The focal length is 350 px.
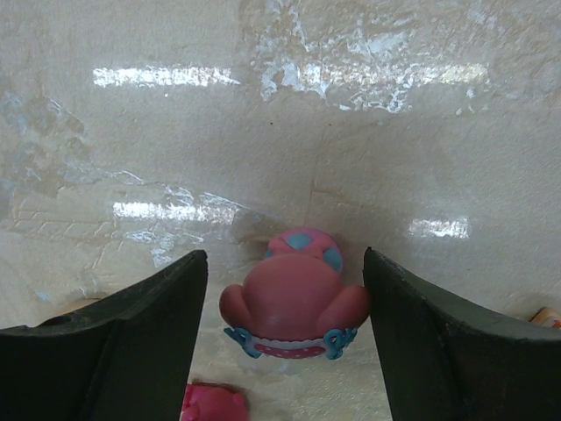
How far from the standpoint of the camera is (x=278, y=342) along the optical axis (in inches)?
4.60

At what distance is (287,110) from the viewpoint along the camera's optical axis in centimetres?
15.2

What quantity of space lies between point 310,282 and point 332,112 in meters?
0.07

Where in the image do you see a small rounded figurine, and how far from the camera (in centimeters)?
(294, 303), 11.8 centimeters

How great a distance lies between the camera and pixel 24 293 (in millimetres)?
203

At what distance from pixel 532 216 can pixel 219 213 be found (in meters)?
0.14

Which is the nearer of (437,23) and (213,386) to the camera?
(437,23)

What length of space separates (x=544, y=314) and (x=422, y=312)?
112 mm

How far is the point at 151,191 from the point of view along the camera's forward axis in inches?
6.79

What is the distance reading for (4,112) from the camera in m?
0.17

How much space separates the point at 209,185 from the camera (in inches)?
6.56

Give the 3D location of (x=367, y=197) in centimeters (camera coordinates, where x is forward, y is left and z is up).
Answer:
(15.6, -3.6, 0.8)

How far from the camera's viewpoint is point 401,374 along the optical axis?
0.10 metres

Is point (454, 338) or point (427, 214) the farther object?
point (427, 214)

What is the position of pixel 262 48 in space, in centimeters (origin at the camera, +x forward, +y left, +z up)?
(14.7, 1.1, 7.2)

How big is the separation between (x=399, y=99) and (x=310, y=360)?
136mm

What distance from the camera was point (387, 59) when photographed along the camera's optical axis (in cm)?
14.0

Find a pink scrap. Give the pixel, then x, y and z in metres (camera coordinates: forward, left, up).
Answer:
(212, 406), at (0.182, 0.040, -0.101)

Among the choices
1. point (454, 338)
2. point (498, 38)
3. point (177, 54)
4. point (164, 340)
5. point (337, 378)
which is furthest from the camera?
point (337, 378)
